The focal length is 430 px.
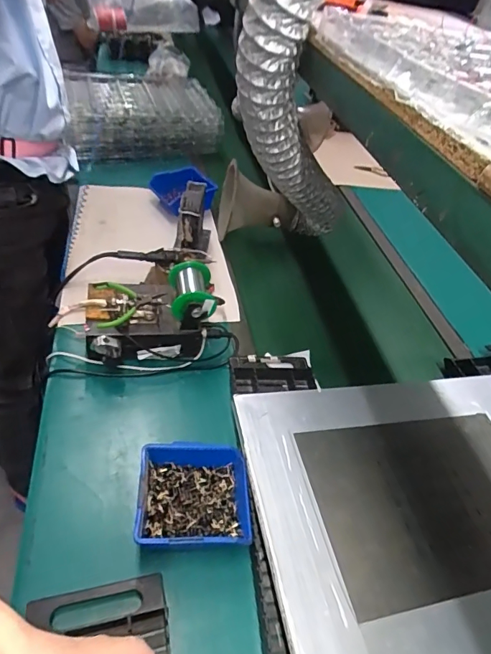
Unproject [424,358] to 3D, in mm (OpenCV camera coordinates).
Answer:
(349, 62, 837)

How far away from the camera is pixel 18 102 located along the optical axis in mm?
730

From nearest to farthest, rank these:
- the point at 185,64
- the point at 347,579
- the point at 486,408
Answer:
the point at 347,579, the point at 486,408, the point at 185,64

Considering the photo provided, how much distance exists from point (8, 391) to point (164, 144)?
79.4cm

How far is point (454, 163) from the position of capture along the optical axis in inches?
11.39

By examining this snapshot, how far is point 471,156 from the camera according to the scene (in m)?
0.276

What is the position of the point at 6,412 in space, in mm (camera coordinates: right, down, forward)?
(-535, 192, 960)

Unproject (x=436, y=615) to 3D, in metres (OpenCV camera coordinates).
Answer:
(0.208, 0.314, 0.466)

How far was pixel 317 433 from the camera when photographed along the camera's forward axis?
604 millimetres

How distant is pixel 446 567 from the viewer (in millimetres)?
504

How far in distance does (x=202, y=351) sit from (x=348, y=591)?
1.319 feet

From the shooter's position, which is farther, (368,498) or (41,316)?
(41,316)

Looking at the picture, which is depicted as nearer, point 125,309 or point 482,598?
point 482,598

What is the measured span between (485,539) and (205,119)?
1.221 meters

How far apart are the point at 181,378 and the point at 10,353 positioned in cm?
44.0

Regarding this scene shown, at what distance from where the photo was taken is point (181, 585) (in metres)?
0.482

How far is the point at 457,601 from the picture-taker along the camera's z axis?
1.571 ft

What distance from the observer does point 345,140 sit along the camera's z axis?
1.548 meters

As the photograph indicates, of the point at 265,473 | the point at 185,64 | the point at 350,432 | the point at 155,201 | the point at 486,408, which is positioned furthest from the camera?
the point at 185,64

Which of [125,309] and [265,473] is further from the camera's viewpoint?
[125,309]

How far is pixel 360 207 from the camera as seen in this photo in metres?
1.341

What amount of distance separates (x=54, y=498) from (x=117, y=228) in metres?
0.655

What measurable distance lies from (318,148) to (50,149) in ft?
3.077
